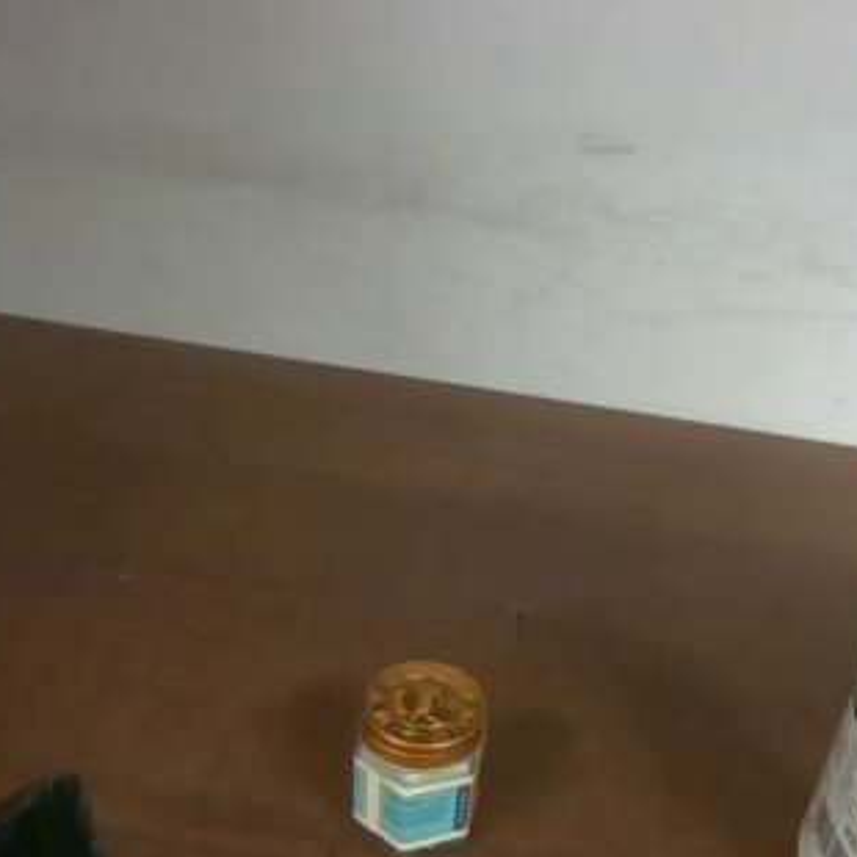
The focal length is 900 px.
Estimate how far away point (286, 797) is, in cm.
30.7
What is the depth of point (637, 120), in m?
0.55
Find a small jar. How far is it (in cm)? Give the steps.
Pixel: (424, 717)
Endpoints: (407, 851), (431, 661)
Apparent size = √((431 - 407)² + (851 - 661)²) = 192 px
True size ≈ 6.0 cm
Depth = focal length · true size / apparent size = 900 · 6.0 / 192 = 28.1 cm
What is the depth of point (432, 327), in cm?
63.3
